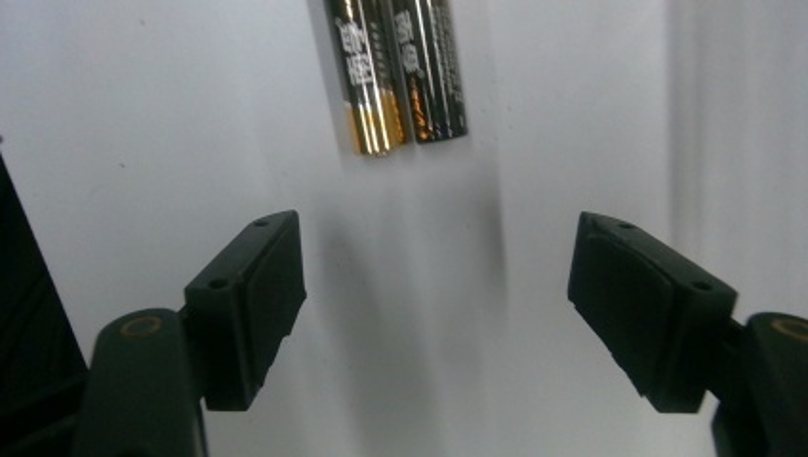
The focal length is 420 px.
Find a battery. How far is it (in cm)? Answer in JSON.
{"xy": [444, 96], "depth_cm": 10.3}
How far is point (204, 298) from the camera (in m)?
0.065
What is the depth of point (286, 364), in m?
0.129
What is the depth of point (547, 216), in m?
0.125
